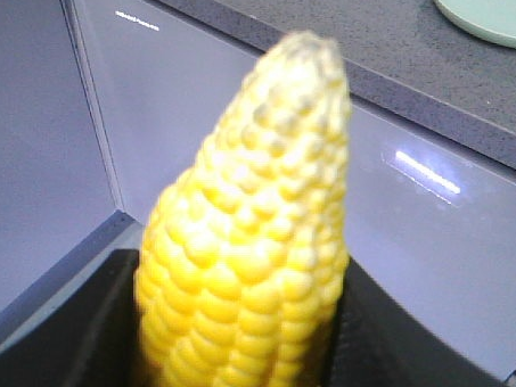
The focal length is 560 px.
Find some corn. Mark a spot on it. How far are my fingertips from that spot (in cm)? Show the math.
Where the fingertips would meet: at (234, 288), depth ≈ 12.0 cm
Corn: at (246, 256), depth ≈ 9.1 cm
Ahead = object depth - fingertip depth = 9.1 - 12.0 = -2.9 cm
Right of the fingertips ≈ 0.2 cm
Down from the fingertips ≈ -1.2 cm
Distance = √(ahead² + right² + down²) = √((-2.9)² + 0.2² + (-1.2)²) = 3.1 cm
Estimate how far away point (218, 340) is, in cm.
9.4
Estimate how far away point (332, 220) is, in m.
0.10
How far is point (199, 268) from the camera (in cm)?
9.3
